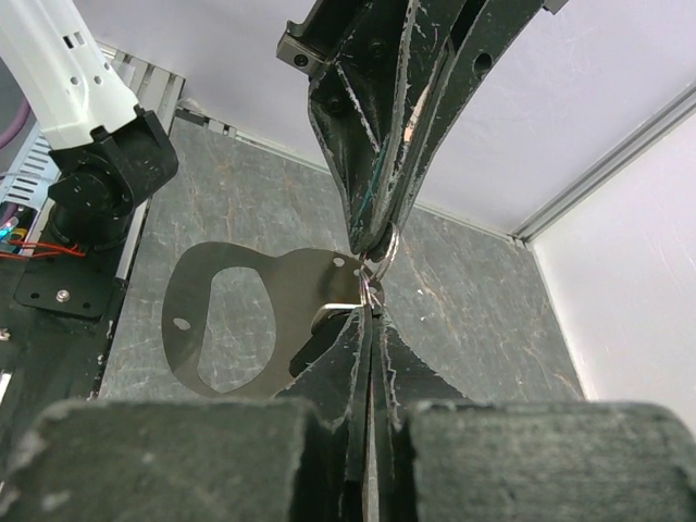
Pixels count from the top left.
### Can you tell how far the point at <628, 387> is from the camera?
about 729 mm

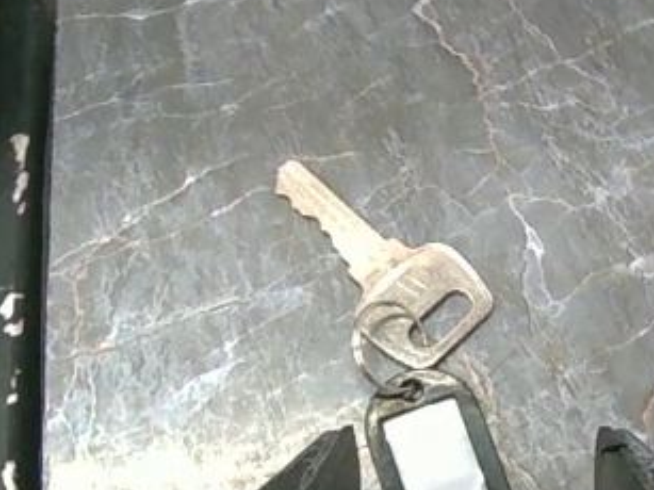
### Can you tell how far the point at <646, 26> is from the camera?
about 201 mm

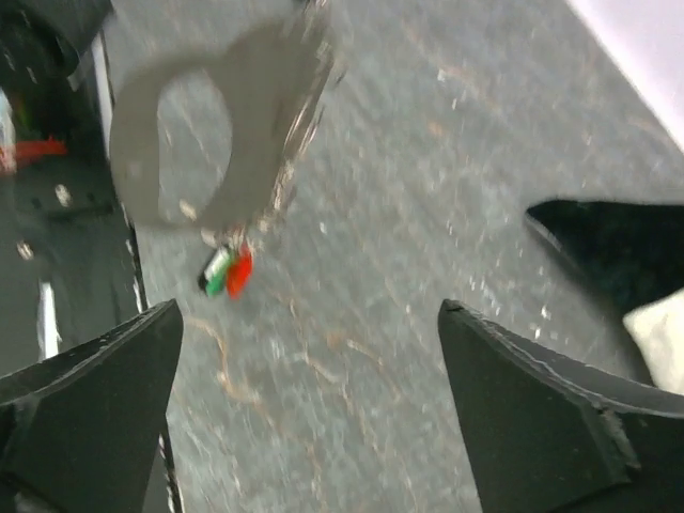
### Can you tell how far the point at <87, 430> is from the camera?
about 85 mm

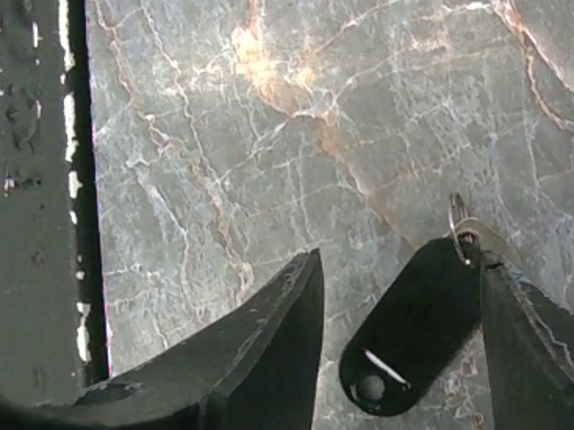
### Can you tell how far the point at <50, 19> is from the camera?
about 191 mm

